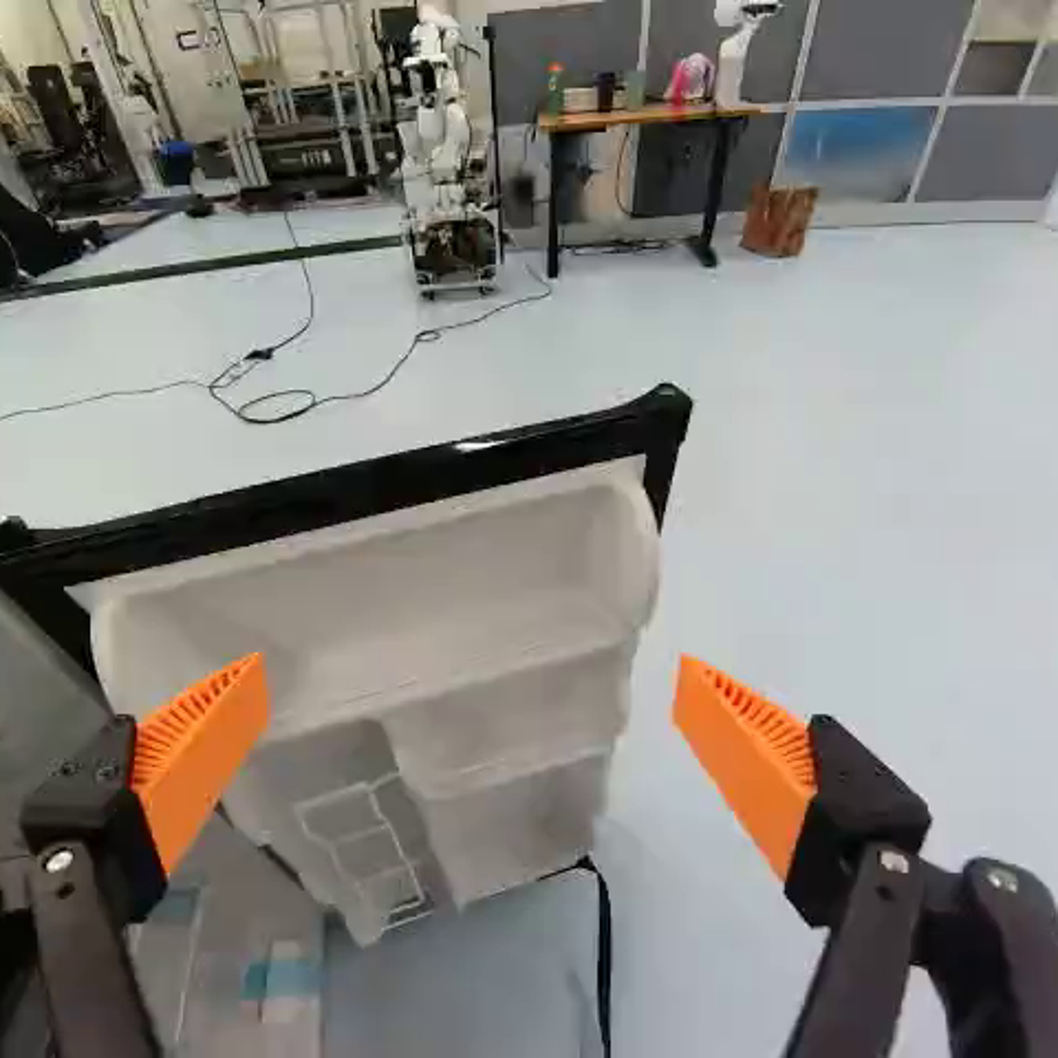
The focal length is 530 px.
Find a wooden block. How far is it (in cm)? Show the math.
Location: (776, 214)
Edge pixels: (749, 213), (807, 225)
Size in pixels = √((807 − 749)² + (225 − 213)²) = 59 px
Physical size ≈ 31.9 cm
Distance from the camera = focal length × physical size / size in pixels = 530 × 31.9 / 59 = 286.6 cm
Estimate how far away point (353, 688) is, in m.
0.423
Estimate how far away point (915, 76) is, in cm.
269.2
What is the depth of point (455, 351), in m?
2.379
